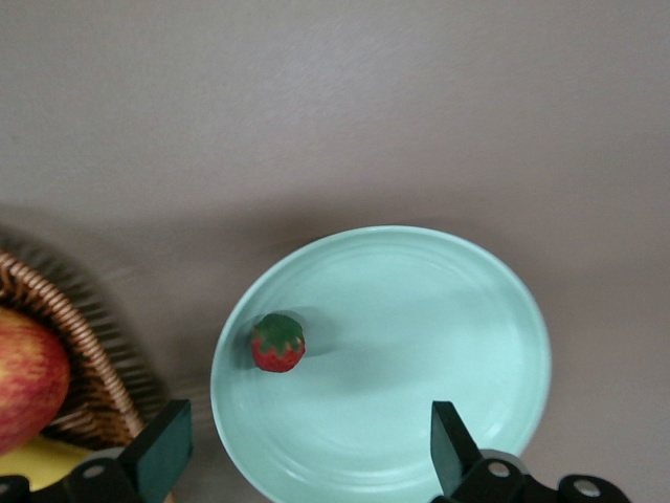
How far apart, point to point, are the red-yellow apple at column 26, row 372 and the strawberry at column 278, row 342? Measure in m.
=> Estimated: 0.12 m.
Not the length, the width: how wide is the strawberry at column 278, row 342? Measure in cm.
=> 3 cm wide.
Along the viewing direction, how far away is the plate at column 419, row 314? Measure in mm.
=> Approximately 250 mm.
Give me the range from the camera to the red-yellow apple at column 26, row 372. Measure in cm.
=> 19 cm from the camera.
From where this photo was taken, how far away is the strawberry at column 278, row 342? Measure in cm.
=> The strawberry at column 278, row 342 sits about 22 cm away.
